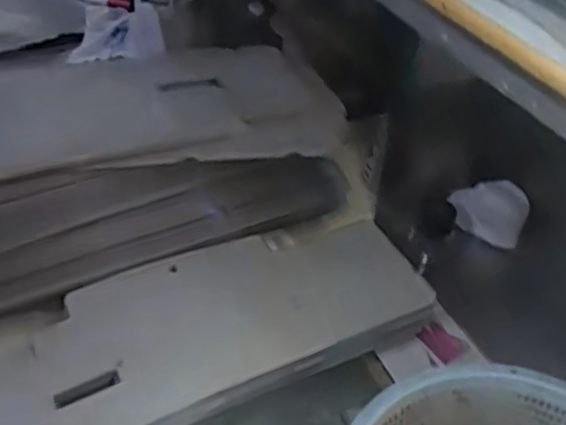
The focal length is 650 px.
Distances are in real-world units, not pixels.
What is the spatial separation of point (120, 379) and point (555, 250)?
572 millimetres

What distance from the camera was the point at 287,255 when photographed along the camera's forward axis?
2.118 ft

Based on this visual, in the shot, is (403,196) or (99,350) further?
(403,196)

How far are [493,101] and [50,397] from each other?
0.57m

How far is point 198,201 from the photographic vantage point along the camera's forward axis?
636 millimetres

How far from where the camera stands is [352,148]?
0.95 meters

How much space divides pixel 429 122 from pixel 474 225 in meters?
0.13

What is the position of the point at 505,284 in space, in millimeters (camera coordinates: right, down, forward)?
(290, 93, 845)

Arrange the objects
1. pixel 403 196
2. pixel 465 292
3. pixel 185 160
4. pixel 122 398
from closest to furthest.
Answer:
pixel 122 398 → pixel 185 160 → pixel 403 196 → pixel 465 292

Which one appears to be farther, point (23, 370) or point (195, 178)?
point (195, 178)

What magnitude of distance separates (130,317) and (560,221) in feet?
1.81

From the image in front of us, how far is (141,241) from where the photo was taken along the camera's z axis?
63.4 cm

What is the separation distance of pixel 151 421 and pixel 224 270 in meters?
0.17

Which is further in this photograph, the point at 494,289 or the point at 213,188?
the point at 494,289

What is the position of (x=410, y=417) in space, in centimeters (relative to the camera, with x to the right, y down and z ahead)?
(10.2, 16.4, 51.8)

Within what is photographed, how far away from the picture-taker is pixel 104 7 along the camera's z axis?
128.1 centimetres

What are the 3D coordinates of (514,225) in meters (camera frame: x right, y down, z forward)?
(0.266, 0.015, 0.743)

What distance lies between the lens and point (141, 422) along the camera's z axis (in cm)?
49.9

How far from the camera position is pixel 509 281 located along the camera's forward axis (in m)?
0.84

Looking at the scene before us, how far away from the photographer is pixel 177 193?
2.038ft

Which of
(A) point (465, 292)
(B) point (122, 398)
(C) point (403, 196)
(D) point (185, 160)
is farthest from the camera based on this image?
(A) point (465, 292)

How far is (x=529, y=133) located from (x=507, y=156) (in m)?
0.04

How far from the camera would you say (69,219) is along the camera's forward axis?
590 mm
